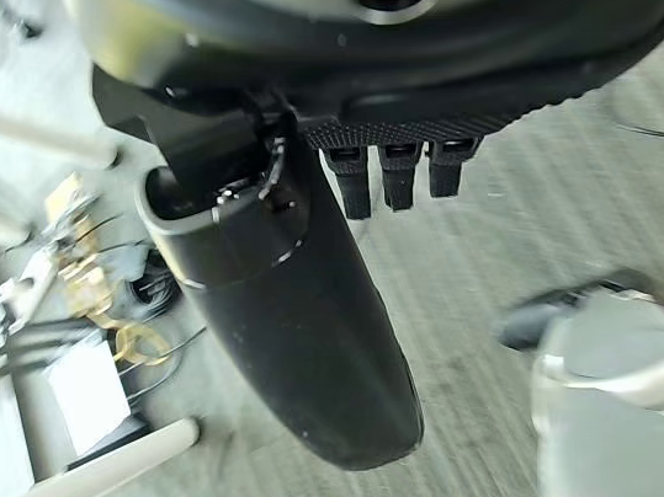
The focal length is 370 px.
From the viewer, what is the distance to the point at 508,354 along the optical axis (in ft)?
1.952

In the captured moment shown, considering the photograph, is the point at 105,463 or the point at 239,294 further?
the point at 105,463

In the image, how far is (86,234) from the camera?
40.10 inches

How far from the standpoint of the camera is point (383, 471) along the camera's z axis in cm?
67.2

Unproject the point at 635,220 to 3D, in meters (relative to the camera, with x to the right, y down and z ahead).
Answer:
(0.454, -0.041, 0.532)

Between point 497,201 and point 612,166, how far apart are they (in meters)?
0.172

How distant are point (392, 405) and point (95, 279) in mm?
1095

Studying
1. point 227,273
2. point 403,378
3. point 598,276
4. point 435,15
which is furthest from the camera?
point 598,276

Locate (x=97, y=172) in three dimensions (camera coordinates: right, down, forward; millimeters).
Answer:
(-640, -207, 1037)

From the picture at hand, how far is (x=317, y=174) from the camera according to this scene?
7.0cm

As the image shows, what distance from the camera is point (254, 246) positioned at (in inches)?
2.56

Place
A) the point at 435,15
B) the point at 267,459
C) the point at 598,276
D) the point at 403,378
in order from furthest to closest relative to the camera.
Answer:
1. the point at 267,459
2. the point at 598,276
3. the point at 403,378
4. the point at 435,15

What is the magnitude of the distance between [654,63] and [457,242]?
0.397 m

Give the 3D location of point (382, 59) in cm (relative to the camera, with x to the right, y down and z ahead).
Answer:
(0.7, -2.6, 5.0)

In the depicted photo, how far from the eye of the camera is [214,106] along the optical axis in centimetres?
5.7

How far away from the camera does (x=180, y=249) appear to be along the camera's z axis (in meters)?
0.065

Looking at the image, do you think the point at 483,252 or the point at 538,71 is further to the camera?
the point at 483,252

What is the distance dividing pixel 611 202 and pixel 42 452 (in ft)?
4.679

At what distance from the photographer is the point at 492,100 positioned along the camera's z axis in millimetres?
57

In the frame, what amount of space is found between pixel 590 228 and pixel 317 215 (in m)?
0.630

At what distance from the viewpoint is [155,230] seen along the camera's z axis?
65 millimetres

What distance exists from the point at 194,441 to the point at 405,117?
94.4 cm

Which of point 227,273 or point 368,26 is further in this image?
point 227,273
